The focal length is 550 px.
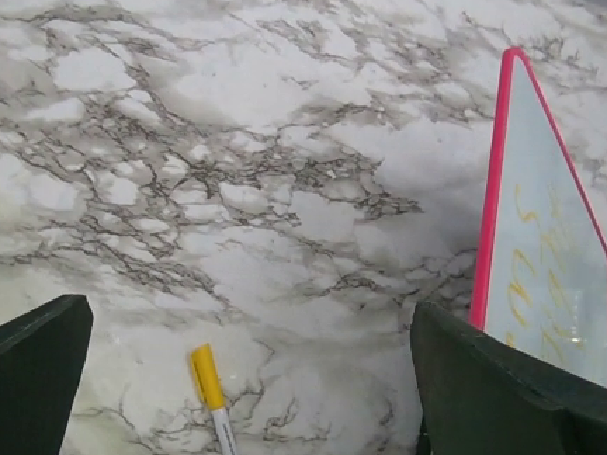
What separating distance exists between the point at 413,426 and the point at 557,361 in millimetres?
117

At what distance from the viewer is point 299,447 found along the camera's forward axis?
1.207 feet

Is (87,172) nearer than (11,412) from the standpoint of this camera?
No

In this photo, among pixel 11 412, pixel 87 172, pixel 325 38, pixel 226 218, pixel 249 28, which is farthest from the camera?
pixel 325 38

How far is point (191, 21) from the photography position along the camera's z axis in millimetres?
458

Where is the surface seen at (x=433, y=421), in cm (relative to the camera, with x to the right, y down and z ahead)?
(3.0, 4.5, 12.8)

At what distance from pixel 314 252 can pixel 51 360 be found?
0.314 meters

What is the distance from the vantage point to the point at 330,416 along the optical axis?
38.5cm

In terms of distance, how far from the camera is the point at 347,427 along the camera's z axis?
38.8 centimetres

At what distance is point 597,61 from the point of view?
0.698 meters

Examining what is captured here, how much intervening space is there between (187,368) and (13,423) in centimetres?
25.8

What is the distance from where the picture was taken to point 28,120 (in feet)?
1.206

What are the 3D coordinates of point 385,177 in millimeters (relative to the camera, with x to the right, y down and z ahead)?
(71, -43, 486)

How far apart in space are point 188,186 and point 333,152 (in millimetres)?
134

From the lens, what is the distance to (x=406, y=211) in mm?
482

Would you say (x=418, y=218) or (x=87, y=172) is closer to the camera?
(x=87, y=172)

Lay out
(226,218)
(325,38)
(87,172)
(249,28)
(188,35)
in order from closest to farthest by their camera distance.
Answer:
1. (87,172)
2. (226,218)
3. (188,35)
4. (249,28)
5. (325,38)

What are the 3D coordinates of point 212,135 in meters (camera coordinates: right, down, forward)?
(-0.071, -0.071, 0.426)

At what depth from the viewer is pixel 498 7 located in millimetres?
650

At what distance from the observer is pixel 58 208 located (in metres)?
0.355

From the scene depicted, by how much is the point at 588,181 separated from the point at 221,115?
40.6 cm

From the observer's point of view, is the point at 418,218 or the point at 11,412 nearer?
the point at 11,412

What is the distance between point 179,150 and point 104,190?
0.065 m
